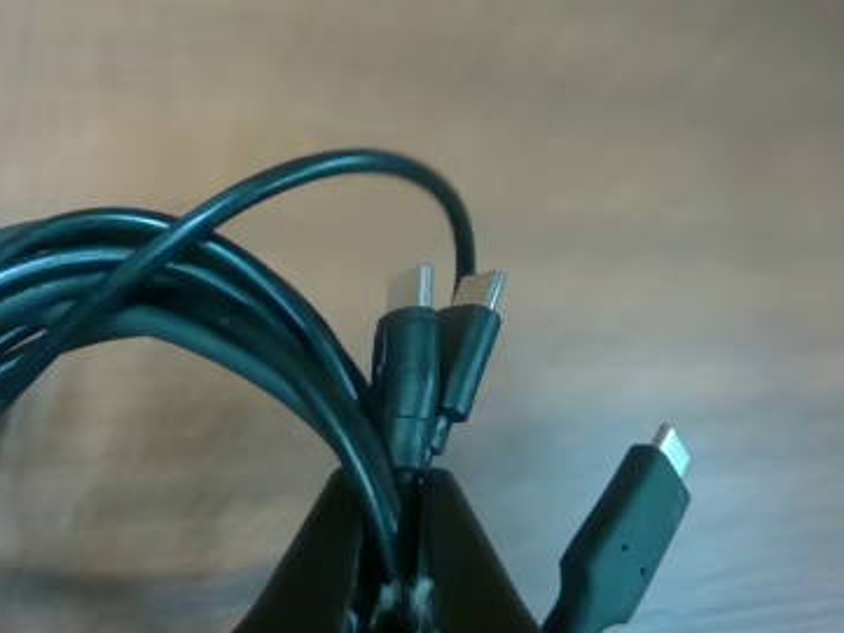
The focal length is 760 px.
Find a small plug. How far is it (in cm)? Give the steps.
Position in the image: (613, 557)
Edges: (584, 526), (657, 562)
Size in pixels = sqrt((657 - 584)^2 + (562 - 526)^2) = 81 px
Real size: about 1.3 cm
Distance = focal length * real size / size in pixels = 760 * 1.3 / 81 = 12.2 cm
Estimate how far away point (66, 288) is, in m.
0.09
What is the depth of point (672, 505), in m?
0.12
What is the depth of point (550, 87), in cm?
25.3
